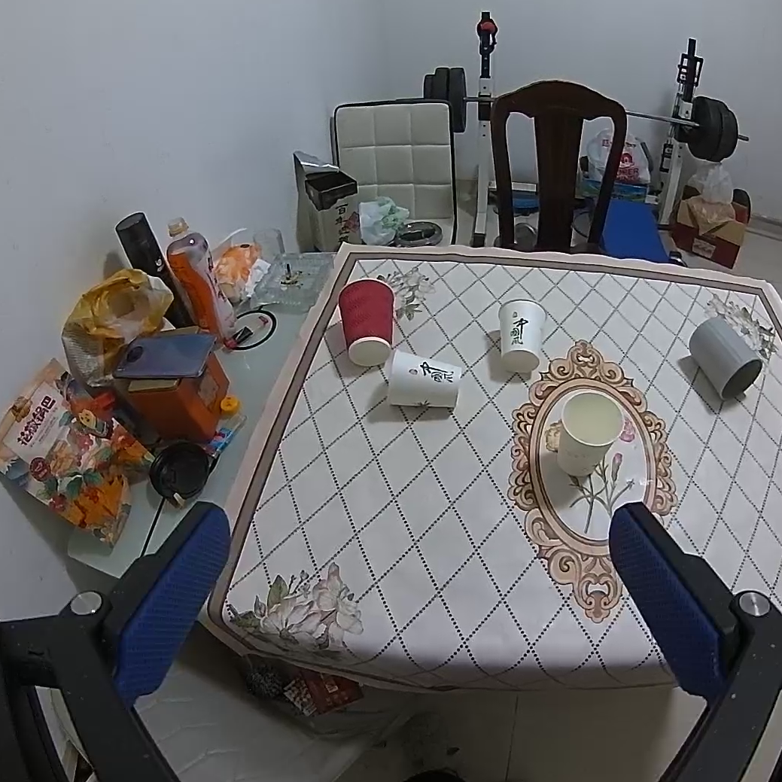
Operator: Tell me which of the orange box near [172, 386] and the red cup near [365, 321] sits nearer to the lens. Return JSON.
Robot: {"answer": "orange box"}
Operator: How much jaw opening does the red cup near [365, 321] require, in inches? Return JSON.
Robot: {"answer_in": 3.0}
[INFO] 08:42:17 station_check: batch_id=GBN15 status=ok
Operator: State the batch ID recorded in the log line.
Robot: The batch ID is GBN15.
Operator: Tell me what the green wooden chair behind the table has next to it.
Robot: The wooden chair is dark brown, not green; a white padded chair is beside it.
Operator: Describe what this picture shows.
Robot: Several paper cups, some upright and some tipped over, sit on a table with a patterned cloth, with a cluttered glass side table on the left, chairs and a barbell behind, and two blue-padded gripper fingers in the foreground.
